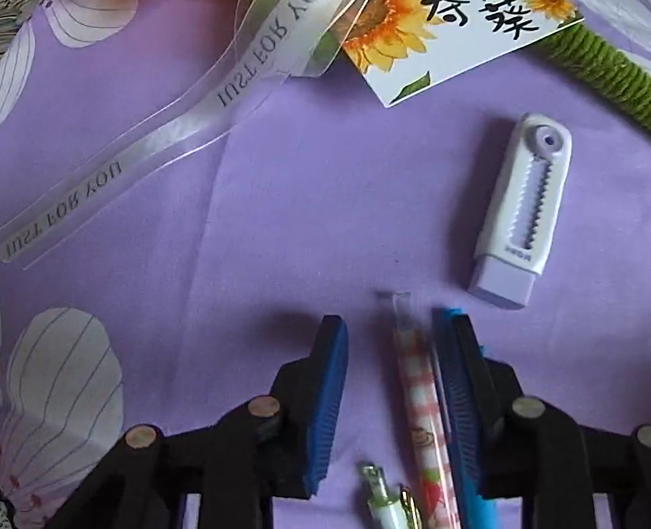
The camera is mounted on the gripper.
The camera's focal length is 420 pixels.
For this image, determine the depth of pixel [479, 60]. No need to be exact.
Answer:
14 cm
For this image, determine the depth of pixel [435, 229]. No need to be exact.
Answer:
15 cm
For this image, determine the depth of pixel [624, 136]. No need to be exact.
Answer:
15 cm
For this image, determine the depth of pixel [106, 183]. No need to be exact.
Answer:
16 cm
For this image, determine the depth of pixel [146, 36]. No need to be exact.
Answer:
18 cm
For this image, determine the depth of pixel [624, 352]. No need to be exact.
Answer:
13 cm
